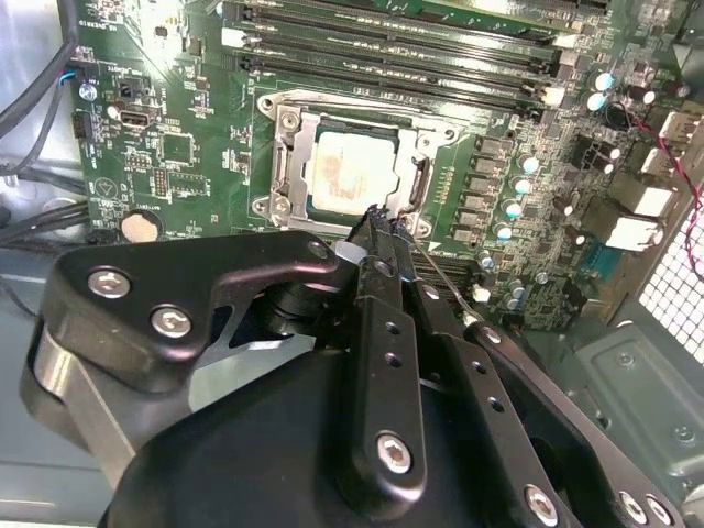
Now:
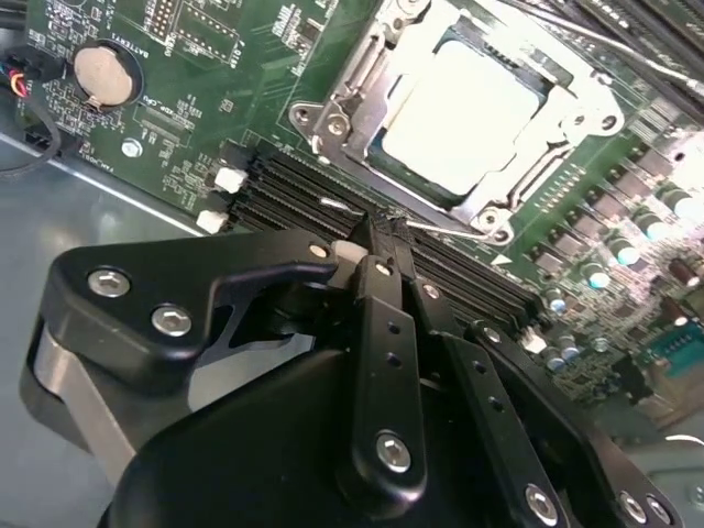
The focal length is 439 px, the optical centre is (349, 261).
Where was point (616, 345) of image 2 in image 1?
[555, 274]
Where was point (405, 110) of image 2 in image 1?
[317, 180]
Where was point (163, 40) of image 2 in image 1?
[165, 196]
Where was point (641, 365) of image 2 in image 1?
[581, 282]
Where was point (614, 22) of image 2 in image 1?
[416, 82]
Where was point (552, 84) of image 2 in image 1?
[397, 129]
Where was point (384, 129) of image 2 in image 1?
[310, 195]
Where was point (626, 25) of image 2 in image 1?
[425, 79]
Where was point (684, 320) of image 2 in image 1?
[582, 238]
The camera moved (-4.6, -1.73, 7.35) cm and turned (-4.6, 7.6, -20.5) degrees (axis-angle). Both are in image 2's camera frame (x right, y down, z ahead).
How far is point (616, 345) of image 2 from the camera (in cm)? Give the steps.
In image 1: (555, 274)
Lens distortion: small
Corrected for the turn = (555, 274) rotated by (4.6, -7.6, 20.5) degrees = (478, 297)
Parallax in x = 478 − 616 = -138 px
Pixels from centre = 478 − 349 = 129 px
Depth = (focal length × move right − pixels from centre × move ahead) / parallax = (439 × (-4.6) − 129 × 7.35) / (-138) = (-2019.4 − 948.15) / (-138) = -2967.55 / (-138) = 21.5 cm
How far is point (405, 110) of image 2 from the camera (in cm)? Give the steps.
In image 1: (317, 180)
Lens distortion: small
Corrected for the turn = (317, 180) rotated by (4.6, -7.6, 20.5) degrees = (296, 125)
Parallax in x = 296 − 405 = -109 px
Pixels from centre = 296 − 349 = -53 px
Depth = (focal length × move right − pixels from centre × move ahead) / parallax = (439 × (-4.6) − (-53) × 7.35) / (-109) = (-2019.4 − (-389.55)) / (-109) = -1629.85 / (-109) = 15.0 cm
